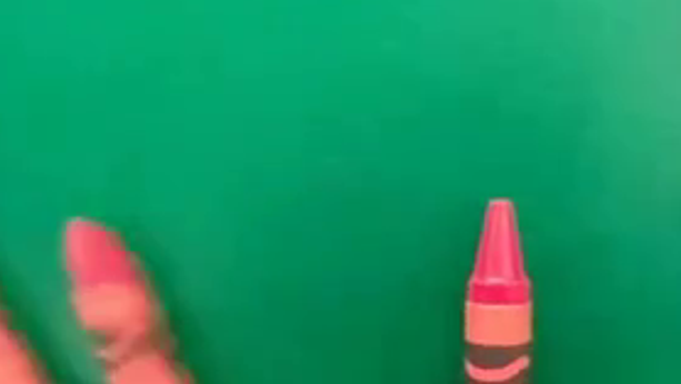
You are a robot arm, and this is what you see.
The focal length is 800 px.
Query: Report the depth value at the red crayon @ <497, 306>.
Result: The range from the camera to the red crayon @ <497, 306> is 9.6 cm.
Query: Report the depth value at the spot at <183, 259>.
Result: The range from the camera to the spot at <183, 259> is 11.6 cm.
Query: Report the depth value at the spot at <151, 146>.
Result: The range from the camera to the spot at <151, 146> is 11.6 cm.
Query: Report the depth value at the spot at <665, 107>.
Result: The range from the camera to the spot at <665, 107> is 10.4 cm.
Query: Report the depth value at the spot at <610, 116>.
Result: The range from the camera to the spot at <610, 116> is 10.5 cm.
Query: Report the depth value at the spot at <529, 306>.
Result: The range from the camera to the spot at <529, 306> is 9.8 cm.
